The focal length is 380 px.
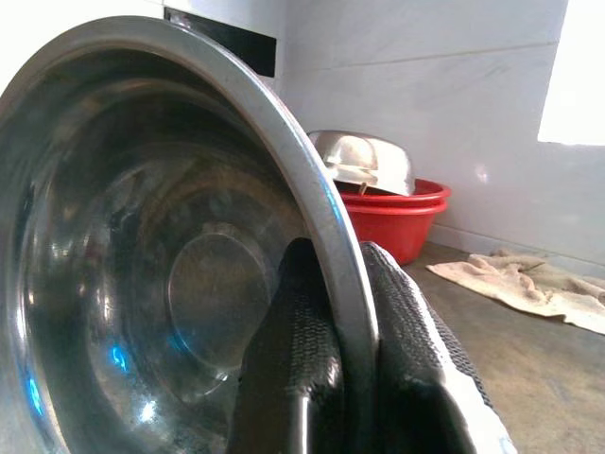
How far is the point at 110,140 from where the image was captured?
13.1 centimetres

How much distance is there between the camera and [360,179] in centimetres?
51.1

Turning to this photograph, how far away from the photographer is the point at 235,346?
5.19 inches

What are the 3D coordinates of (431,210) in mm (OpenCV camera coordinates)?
(178, -16, 523)

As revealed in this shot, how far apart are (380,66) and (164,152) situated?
74.9 cm

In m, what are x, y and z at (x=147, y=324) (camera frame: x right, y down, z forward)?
(-0.059, 0.039, 0.148)

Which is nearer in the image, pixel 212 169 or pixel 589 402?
pixel 212 169

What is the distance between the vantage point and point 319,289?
0.220 feet

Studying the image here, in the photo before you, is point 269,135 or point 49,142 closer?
point 269,135

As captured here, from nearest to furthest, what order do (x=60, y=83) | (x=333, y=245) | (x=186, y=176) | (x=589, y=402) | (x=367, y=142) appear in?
(x=333, y=245)
(x=60, y=83)
(x=186, y=176)
(x=589, y=402)
(x=367, y=142)

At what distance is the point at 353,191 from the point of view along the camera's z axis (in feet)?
1.669

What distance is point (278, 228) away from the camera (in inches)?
4.63

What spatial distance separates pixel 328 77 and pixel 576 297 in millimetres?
660

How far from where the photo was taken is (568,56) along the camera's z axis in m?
0.548

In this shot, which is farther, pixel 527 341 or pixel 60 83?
pixel 527 341

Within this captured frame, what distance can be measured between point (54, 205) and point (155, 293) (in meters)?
0.048

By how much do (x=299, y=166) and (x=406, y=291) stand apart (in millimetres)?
29

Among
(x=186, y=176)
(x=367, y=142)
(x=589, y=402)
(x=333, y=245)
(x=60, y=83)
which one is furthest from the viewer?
(x=367, y=142)

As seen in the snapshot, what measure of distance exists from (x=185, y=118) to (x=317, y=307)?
0.260 ft

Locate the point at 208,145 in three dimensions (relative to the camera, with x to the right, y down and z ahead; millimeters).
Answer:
(-29, -24, 122)

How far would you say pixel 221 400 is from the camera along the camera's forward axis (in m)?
0.134

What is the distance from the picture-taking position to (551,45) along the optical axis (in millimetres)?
558

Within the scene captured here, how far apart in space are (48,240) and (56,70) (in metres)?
0.070
